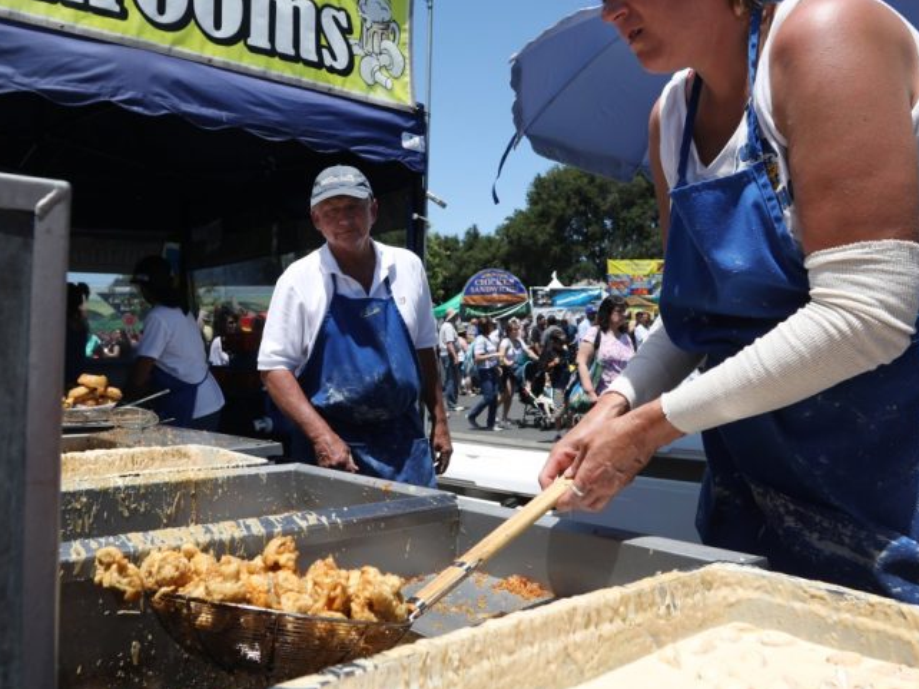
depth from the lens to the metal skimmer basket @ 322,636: The camera is 1.00m from the metal skimmer basket @ 322,636.
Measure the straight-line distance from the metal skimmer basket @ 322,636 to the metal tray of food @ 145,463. About 1.28m.
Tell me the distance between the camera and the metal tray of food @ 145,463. That's 2.19m.
